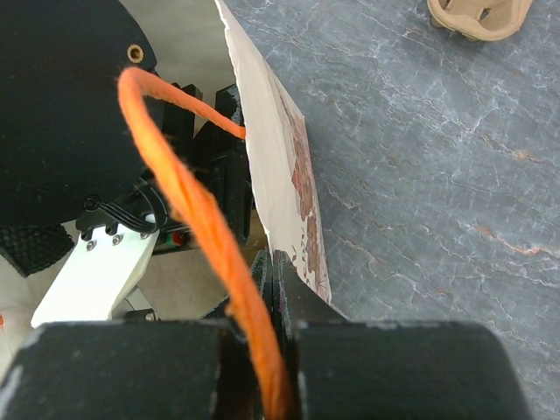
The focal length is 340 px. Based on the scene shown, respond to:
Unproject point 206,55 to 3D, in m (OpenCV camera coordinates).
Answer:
(-0.039, -0.083, 0.182)

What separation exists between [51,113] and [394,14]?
0.44 meters

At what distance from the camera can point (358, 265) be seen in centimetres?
40.0

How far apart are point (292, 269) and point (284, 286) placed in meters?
0.02

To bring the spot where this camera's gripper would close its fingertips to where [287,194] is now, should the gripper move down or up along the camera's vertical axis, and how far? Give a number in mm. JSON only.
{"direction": "up", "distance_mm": 28}

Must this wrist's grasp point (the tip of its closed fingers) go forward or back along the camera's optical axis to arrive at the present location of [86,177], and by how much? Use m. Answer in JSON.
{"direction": "back", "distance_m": 0.063}

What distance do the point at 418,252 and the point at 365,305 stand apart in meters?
0.09

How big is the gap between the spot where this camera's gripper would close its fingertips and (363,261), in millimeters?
273

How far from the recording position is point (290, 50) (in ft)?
1.34

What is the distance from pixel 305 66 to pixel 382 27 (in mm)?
104

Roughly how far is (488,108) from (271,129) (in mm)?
361

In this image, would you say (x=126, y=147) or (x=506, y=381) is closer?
(x=506, y=381)

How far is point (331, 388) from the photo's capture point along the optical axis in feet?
0.10

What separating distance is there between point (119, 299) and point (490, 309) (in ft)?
1.34

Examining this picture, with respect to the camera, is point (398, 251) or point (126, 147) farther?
point (398, 251)

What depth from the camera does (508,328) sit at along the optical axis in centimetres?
39.4

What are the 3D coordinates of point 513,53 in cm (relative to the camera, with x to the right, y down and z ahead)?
(27.9, -18.7, 40.2)

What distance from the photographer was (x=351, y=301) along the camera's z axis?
399 millimetres

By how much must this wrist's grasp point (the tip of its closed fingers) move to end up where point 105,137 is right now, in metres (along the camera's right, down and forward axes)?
(-0.041, -0.039, -0.065)

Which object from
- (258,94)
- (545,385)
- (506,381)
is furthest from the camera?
(545,385)

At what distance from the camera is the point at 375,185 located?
15.81 inches

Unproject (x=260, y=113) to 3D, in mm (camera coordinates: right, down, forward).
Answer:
(-8, -42, 146)

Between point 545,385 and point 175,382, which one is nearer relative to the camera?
point 175,382

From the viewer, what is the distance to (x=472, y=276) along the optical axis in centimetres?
39.6

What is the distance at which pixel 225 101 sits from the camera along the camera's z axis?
0.666ft

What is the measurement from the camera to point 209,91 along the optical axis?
20.7 centimetres

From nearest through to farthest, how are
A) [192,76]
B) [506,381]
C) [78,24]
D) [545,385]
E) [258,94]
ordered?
[506,381] → [78,24] → [258,94] → [192,76] → [545,385]
